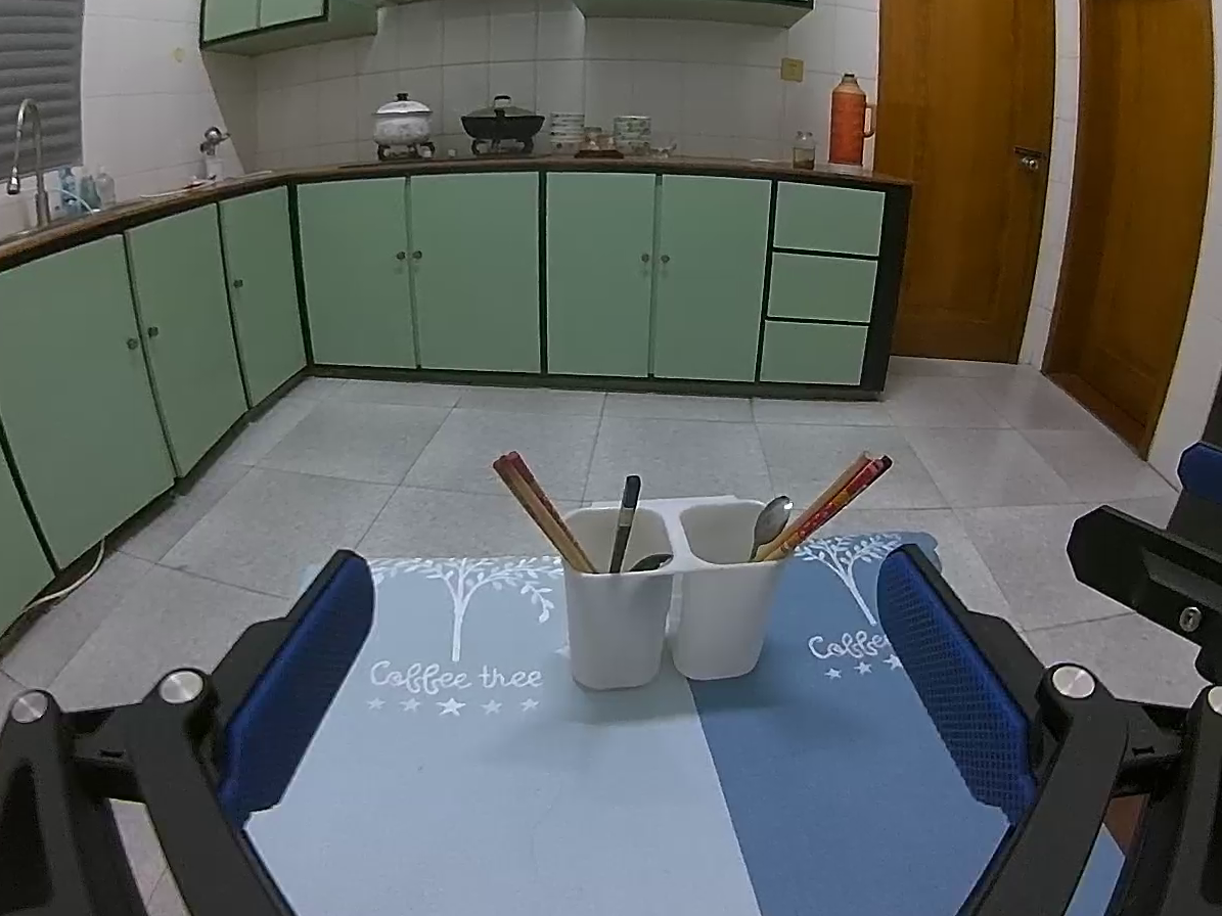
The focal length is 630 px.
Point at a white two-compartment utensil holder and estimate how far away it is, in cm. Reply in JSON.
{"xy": [616, 614], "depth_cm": 38.1}
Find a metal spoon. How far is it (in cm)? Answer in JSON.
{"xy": [764, 532], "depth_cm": 42.1}
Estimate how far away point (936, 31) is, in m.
2.078
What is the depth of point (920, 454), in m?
1.782
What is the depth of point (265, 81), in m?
2.303
